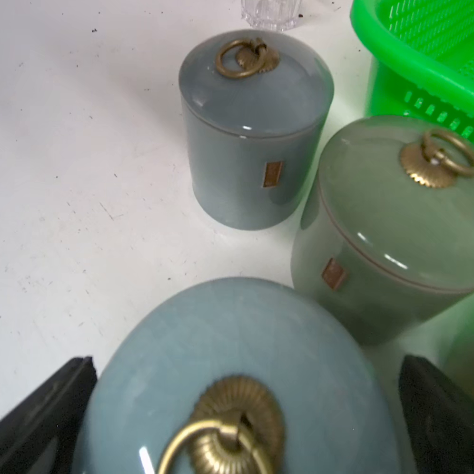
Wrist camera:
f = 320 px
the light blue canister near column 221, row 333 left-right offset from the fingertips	Left 7 millimeters.
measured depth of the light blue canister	86 millimeters.
